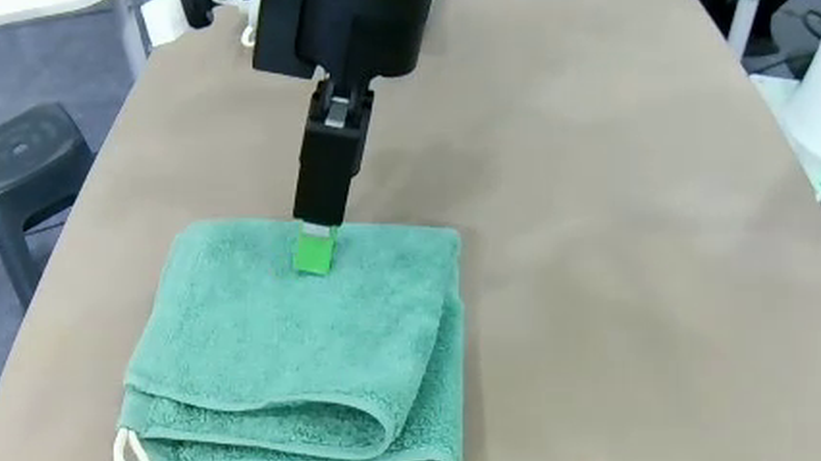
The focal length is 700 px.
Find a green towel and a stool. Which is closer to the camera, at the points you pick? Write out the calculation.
Green towel: at (278, 380), depth ≈ 38.1 cm
Stool: at (29, 164), depth ≈ 129.4 cm
Comparison: 38.1 < 129.4
Closer: green towel
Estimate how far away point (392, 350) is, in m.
0.382
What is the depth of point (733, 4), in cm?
212.8
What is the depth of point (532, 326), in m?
0.424
